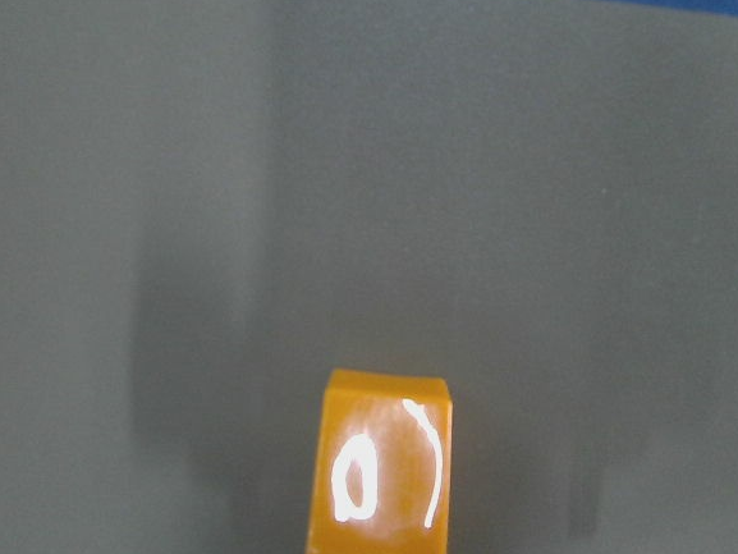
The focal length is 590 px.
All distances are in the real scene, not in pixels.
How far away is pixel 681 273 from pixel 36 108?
17.7 centimetres

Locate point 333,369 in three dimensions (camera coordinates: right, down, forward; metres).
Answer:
(-0.010, 0.025, 0.162)

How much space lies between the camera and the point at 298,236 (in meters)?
0.159

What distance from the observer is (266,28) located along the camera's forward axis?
0.153m

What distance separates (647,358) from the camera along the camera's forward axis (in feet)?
0.522

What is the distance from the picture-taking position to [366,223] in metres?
0.158

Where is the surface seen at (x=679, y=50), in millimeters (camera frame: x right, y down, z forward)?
(79, -58, 150)

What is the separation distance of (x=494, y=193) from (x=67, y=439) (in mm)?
137

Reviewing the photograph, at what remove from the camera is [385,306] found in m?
0.160

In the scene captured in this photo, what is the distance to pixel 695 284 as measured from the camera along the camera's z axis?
157 millimetres

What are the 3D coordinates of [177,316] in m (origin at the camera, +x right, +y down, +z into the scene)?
(-0.053, 0.011, 0.162)

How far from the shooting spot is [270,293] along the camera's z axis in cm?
16.0

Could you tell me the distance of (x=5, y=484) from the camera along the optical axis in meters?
0.169

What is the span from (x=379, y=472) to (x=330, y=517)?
15 millimetres

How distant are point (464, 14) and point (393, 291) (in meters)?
0.074

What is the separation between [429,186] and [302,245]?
0.122ft

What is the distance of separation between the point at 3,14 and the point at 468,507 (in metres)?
0.183

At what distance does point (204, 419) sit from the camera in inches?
6.49
